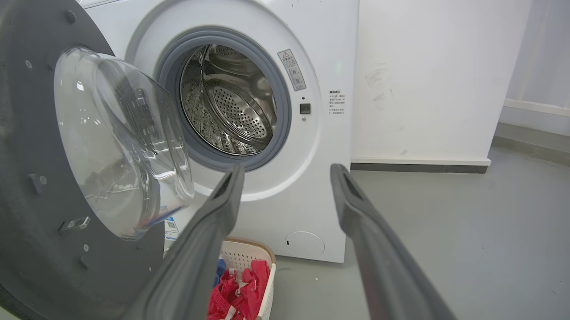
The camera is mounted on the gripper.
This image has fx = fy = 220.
Prompt: Estimate how far from the lens the point at column 195, row 26 is.
Response: Roughly 44.1 cm from the viewpoint.

Prompt: In this picture, how far from the camera is the point at column 99, row 305?
Response: Its depth is about 20.2 cm.

Prompt: What's the z-distance of the point at column 423, row 213 from the camera?
Response: 81.5 cm or so.

Prompt: Between the point at column 270, row 70 and the point at column 433, row 91, which is nearer the lens?
Response: The point at column 270, row 70.

Prompt: is the camera less than 21 cm away from the point at column 218, row 308
(Y/N)
Response: N

Prompt: What's the range from the camera to the point at column 251, row 262?
Response: Somewhere near 59.9 cm.

Prompt: Could you tell me how far apart the point at column 195, row 26 and the point at column 270, row 70 really are?
Response: Roughly 17.5 cm.

Prompt: Measure the straight-line distance from the point at column 251, row 262 to the point at column 433, row 91.
Response: Straight line: 95.2 cm.

